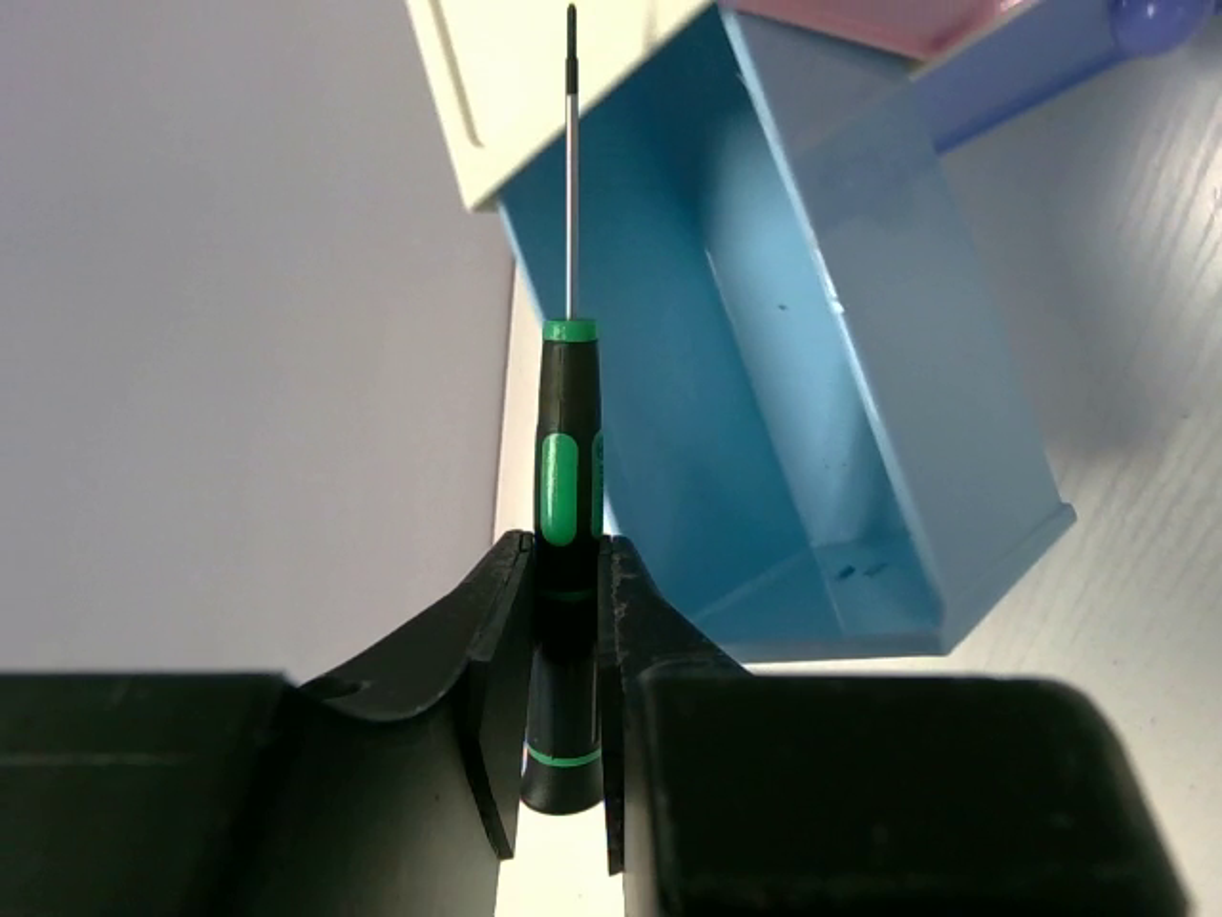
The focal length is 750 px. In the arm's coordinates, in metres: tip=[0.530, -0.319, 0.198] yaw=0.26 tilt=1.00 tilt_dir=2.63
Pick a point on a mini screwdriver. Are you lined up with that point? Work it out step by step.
Mini screwdriver: at (558, 480)
Going straight down, the gripper lands at: (826, 470)
Gap right in the picture ≈ 0.007 m, after correcting for the viewing angle (in raw pixels, the point is left of the landing spot)
Gap up in the picture ≈ 0.017 m
Picture right, in the arm's axes = (cos(yaw), sin(yaw)) = (cos(0.26), sin(0.26)) = (0.966, 0.257)
Picture up, in the arm's axes = (-sin(yaw), cos(yaw)) = (-0.257, 0.966)
Move = gap right × picture right + gap up × picture up = 0.007 × (0.966, 0.257) + 0.017 × (-0.257, 0.966) = (0.002, 0.018) m
New position = tip + move = (0.530, -0.319) + (0.002, 0.018) = (0.532, -0.301) m
Distance to move = √(0.002² + 0.018²) = 0.018 m
Lined up (within 0.02 m)? 0.018 < 0.02, so yes
